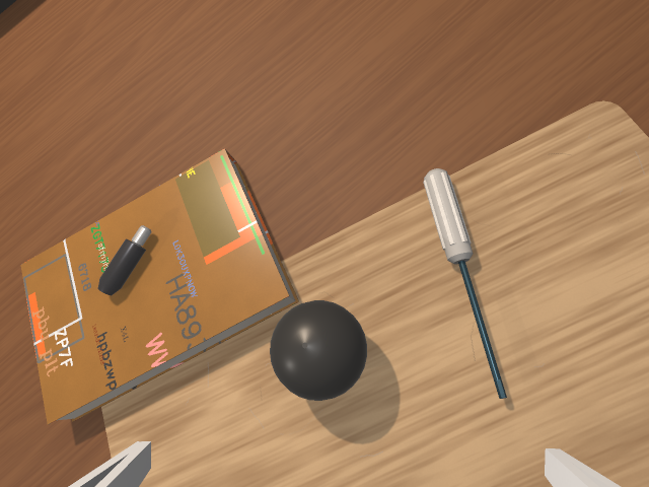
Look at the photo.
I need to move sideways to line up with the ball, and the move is eleven millimetres left.
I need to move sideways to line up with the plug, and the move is one hundred forty-seven millimetres left.
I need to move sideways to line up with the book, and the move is one hundred nineteen millimetres left.
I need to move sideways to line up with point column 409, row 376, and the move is forty-three millimetres right.
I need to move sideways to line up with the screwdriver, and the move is seventy-three millimetres right.
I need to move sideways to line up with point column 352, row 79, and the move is twelve millimetres right.
